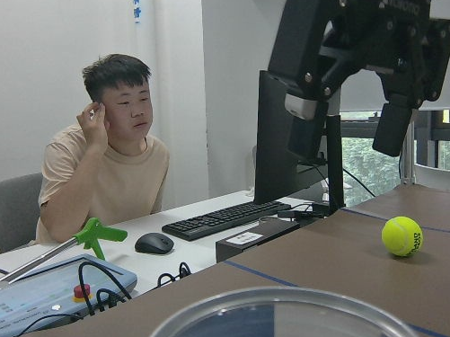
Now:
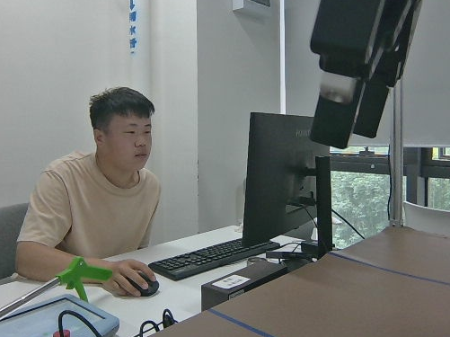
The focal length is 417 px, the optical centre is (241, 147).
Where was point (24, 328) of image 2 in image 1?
[45, 284]
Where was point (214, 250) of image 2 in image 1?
[226, 212]
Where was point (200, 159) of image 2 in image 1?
[209, 128]
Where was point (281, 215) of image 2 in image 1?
[292, 175]
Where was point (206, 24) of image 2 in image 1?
out of view
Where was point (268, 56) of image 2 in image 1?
[274, 22]
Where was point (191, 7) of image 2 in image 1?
out of view
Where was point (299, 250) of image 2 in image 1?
[310, 210]
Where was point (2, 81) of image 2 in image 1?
[8, 54]
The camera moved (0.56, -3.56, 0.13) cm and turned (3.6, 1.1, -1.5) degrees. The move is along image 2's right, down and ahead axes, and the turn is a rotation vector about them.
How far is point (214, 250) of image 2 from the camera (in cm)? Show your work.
Same point in image 1: (226, 212)
Lens distortion: small
With the camera's turn undone = (226, 212) rotated by (-3.6, -1.1, 1.5) degrees = (216, 239)
Parallax in y = 239 - 250 = -11 px
Pixels from centre = 239 - 147 = 92 px
Depth = (focal length * move down - pixels from centre * move ahead) / parallax = (417 * (-3.56) - 92 * 0.13) / (-11) = (-1484.52 - 11.96) / (-11) = -1496.48 / (-11) = 136.0 cm
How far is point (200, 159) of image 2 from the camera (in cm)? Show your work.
Same point in image 1: (209, 128)
Lens distortion: small
With the camera's turn undone = (209, 128) rotated by (-3.6, -1.1, 1.5) degrees = (201, 153)
Parallax in y = 153 - 159 = -6 px, too small to triangulate
Estimated depth ≈ 236.5 cm
